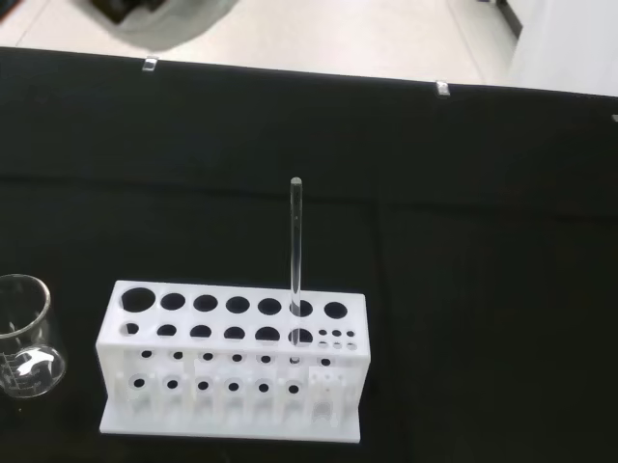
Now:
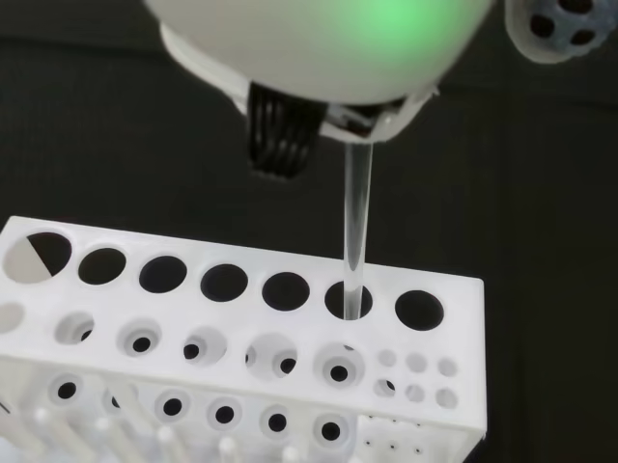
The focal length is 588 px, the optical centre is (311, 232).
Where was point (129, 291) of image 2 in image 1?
[190, 312]
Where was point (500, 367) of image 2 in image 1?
[380, 350]
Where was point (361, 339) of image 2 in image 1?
[309, 325]
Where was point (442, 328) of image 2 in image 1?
[347, 317]
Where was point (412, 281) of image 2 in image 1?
[330, 297]
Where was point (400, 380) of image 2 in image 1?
[329, 341]
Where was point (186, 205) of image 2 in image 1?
[189, 276]
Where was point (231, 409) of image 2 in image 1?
[235, 384]
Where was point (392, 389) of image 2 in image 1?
[326, 345]
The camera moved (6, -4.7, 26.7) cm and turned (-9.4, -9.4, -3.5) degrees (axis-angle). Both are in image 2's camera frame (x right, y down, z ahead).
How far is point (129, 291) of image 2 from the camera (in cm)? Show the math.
In image 1: (190, 312)
Lens distortion: small
Without the rotation = (190, 312) rotated by (9.4, 9.4, 3.5) degrees = (287, 210)
Disparity in x = 287 − 129 = 158 px
Pixels from centre = 287 − 311 = -24 px
Depth = (focal length × move right − pixels from centre × move ahead) / disparity = (588 × 6 − (-24) × 26.7) / 158 = (3528 − (-640.8)) / 158 = 4168.8 / 158 = 26.4 cm
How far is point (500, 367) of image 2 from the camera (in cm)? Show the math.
In image 1: (380, 350)
Lens distortion: small
Without the rotation = (380, 350) rotated by (9.4, 9.4, 3.5) degrees = (474, 261)
Disparity in y = 261 − 367 = -106 px
Pixels from centre = 261 − 232 = 29 px
Depth = (focal length × move down − pixels from centre × move ahead) / disparity = (588 × (-4.7) − 29 × 26.7) / (-106) = (-2763.6 − 774.3) / (-106) = -3537.9 / (-106) = 33.4 cm
